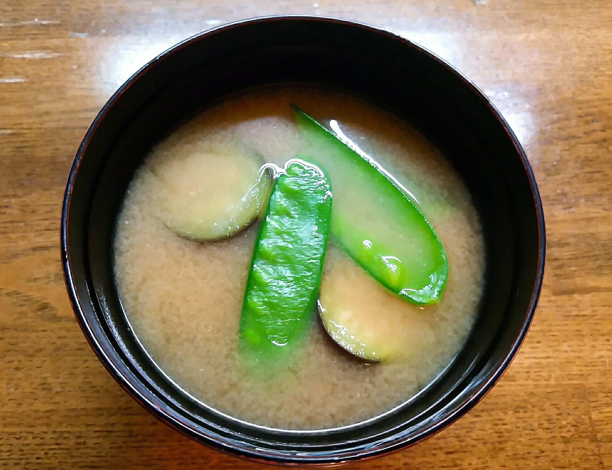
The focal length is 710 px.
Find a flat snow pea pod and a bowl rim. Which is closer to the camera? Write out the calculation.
Flat snow pea pod: pixel (378, 218), depth ≈ 18.6 cm
Bowl rim: pixel (277, 455), depth ≈ 14.8 cm
Depths: 14.8 < 18.6
Answer: bowl rim
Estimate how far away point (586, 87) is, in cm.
20.8
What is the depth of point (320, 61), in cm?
19.1
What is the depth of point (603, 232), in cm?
19.8
